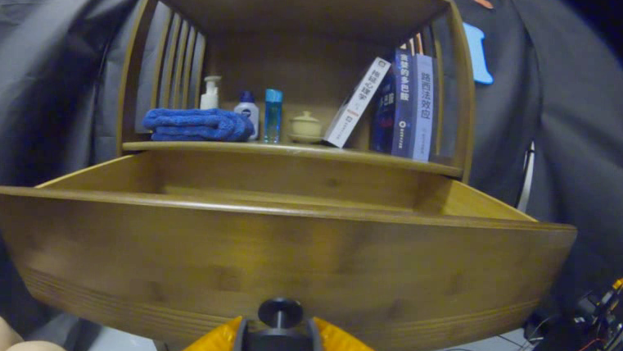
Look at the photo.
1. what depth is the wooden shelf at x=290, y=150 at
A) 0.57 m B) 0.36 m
B
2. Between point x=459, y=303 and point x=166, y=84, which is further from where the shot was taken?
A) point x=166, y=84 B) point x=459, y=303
A
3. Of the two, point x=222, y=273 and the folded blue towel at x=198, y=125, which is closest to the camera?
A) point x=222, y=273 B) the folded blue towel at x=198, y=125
A
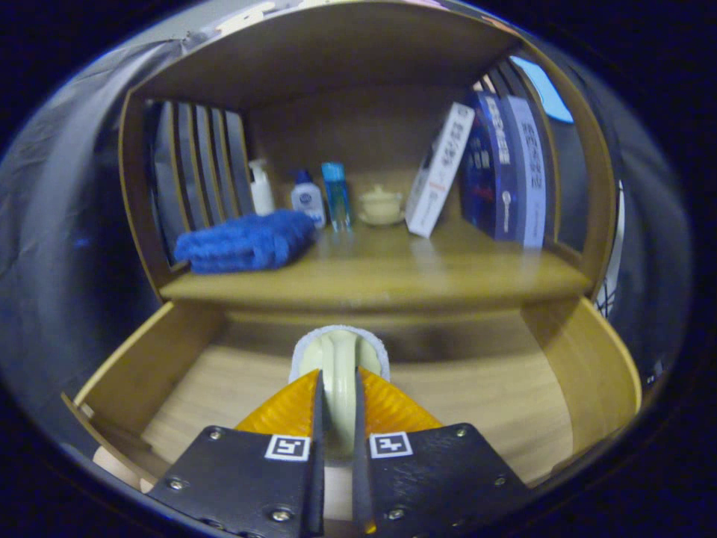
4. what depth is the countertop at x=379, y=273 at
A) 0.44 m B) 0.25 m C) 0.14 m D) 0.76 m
B
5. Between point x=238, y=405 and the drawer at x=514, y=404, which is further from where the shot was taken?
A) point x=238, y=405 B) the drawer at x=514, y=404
A
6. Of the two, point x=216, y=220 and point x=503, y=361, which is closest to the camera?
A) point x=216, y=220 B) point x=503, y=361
B
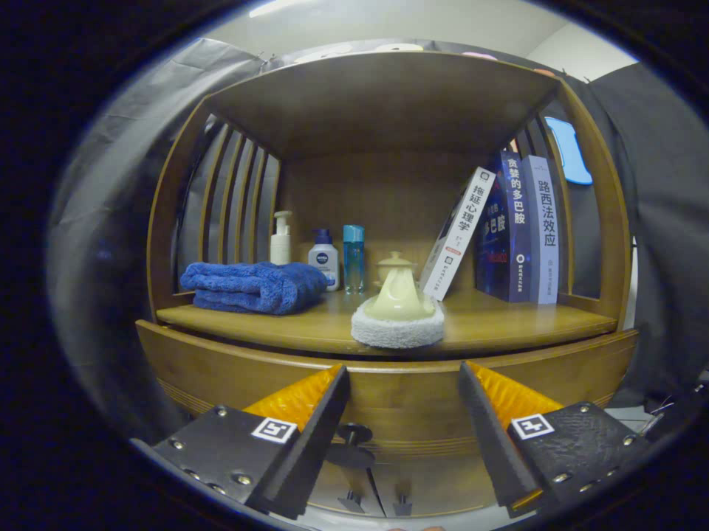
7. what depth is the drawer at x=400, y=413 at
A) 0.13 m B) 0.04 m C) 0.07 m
A
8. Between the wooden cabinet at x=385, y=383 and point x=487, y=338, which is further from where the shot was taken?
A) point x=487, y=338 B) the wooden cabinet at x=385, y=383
A
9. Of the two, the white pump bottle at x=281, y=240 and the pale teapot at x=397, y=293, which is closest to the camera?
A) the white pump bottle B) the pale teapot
B
